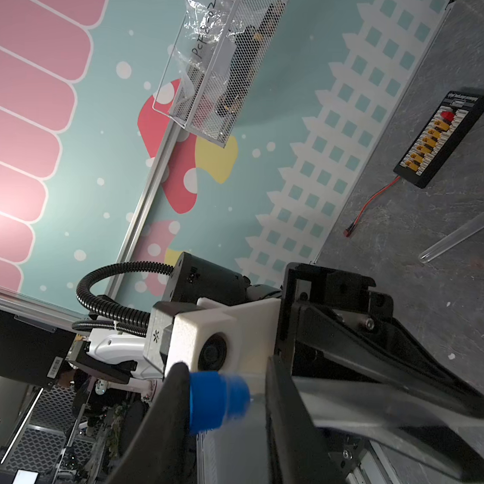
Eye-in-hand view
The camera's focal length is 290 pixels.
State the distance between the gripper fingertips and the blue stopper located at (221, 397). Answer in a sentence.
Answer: The distance from the fingertips to the blue stopper located at (221, 397) is 0.011m.
